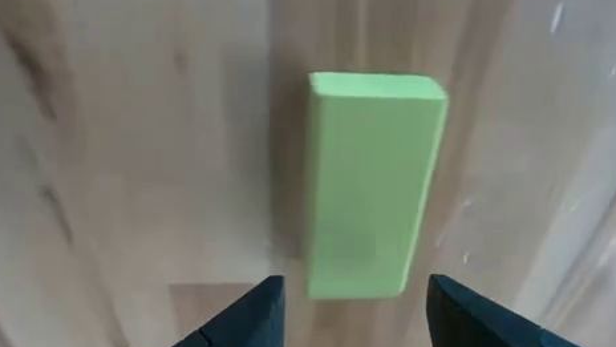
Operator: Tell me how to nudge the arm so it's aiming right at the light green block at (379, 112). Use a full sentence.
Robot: Centering the claw on the light green block means moving it 0.3 centimetres to the right and 4.4 centimetres up.
